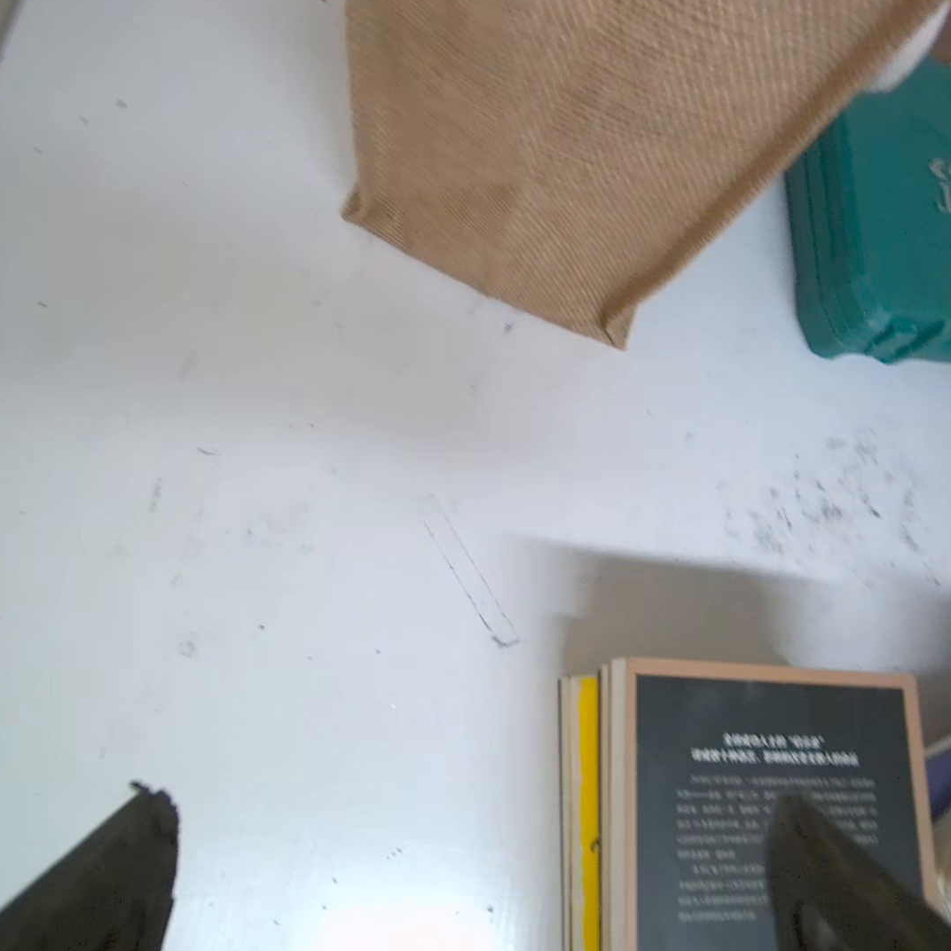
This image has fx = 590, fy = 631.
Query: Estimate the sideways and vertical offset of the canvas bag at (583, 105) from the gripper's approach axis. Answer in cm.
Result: It's 4.3 centimetres right and 10.9 centimetres up.
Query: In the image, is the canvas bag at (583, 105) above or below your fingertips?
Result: The canvas bag at (583, 105) appears above the fingertips in the image.
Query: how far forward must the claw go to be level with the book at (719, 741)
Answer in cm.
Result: 12.7 centimetres.
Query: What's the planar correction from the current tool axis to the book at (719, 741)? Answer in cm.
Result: You'd move 11.1 centimetres right and 12.6 centimetres down.
